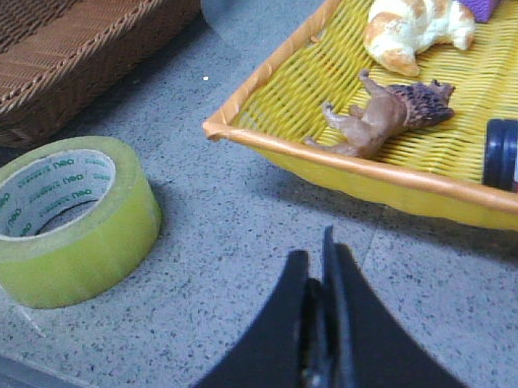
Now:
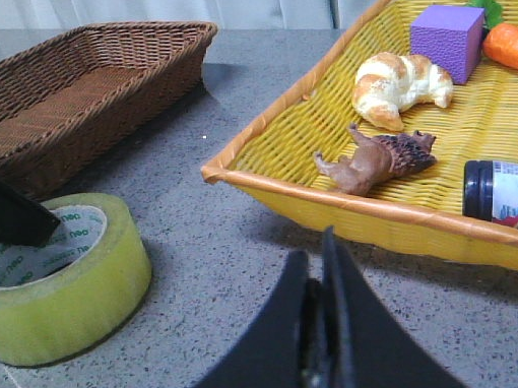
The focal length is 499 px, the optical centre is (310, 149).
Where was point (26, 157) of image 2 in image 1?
[18, 105]
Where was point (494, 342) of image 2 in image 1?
[508, 312]
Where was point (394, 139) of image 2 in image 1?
[410, 90]
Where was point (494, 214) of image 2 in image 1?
[516, 178]
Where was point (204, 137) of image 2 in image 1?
[206, 79]
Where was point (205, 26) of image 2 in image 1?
out of view
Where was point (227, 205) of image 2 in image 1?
[231, 157]
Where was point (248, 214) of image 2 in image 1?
[253, 167]
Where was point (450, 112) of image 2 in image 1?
[470, 54]
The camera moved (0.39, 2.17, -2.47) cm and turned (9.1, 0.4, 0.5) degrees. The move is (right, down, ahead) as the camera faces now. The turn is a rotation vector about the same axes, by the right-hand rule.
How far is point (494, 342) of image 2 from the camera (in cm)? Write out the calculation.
In image 1: (508, 312)
Lens distortion: small
Corrected for the turn = (508, 312) rotated by (-9.1, -0.4, -0.5) degrees = (519, 403)
Shift in y = 403 - 342 = 61 px
Pixels from centre = 403 - 149 = 254 px
Depth = (focal length · move down - pixels from centre · move ahead) / shift = (499 · 2.17 - 254 · (-2.47)) / 61 = (1082.83 - (-627.38)) / 61 = 1710.21 / 61 = 28.0 cm
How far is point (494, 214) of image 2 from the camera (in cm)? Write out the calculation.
In image 1: (516, 178)
Lens distortion: small
Corrected for the turn = (516, 178) rotated by (-9.1, -0.4, -0.5) degrees = (517, 257)
Shift in y = 257 - 214 = 43 px
Pixels from centre = 257 - 149 = 108 px
Depth = (focal length · move down - pixels from centre · move ahead) / shift = (499 · 2.17 - 108 · (-2.47)) / 43 = (1082.83 - (-266.76)) / 43 = 1349.59 / 43 = 31.4 cm
